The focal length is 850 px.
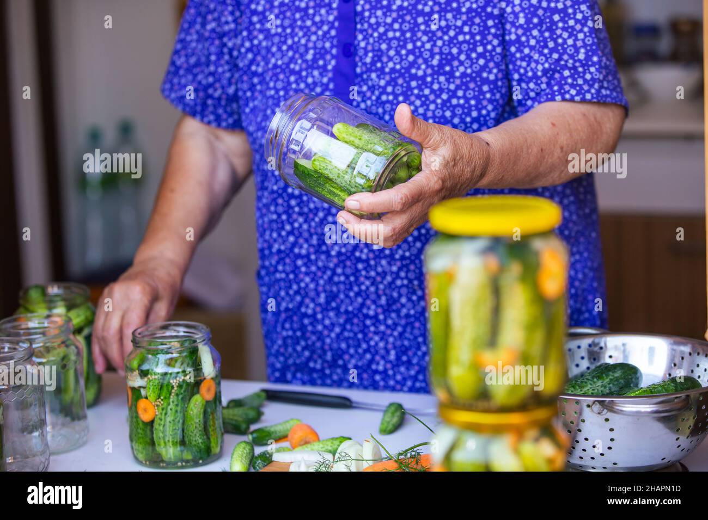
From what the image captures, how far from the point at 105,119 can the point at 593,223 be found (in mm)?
2169

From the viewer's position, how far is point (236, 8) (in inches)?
58.3

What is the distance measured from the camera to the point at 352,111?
3.42 feet

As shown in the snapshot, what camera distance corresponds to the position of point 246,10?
4.70 ft

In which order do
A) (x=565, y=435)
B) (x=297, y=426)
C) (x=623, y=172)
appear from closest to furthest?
(x=565, y=435) < (x=297, y=426) < (x=623, y=172)

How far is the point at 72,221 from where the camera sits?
306 centimetres

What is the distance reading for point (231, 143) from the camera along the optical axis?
163cm

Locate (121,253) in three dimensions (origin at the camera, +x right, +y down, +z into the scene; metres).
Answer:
(-0.86, -0.03, 3.15)

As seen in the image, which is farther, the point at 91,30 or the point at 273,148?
the point at 91,30

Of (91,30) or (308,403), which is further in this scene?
(91,30)

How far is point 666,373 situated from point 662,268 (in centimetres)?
183

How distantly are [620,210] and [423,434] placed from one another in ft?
6.40

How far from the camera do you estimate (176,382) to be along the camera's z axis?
1048 millimetres

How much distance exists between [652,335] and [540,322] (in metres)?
0.59

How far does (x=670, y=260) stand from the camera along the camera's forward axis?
2818mm

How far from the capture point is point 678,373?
1.10 meters

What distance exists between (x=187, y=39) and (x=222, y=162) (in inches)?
9.2

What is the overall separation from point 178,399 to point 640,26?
271 cm

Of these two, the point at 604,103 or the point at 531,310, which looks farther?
the point at 604,103

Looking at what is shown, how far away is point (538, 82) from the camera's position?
4.09ft

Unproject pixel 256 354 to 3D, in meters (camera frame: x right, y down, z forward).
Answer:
(-0.35, 0.34, 3.05)

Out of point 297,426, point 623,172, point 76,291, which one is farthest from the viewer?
point 623,172

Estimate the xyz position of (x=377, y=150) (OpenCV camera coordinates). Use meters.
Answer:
(0.03, -0.12, 0.96)
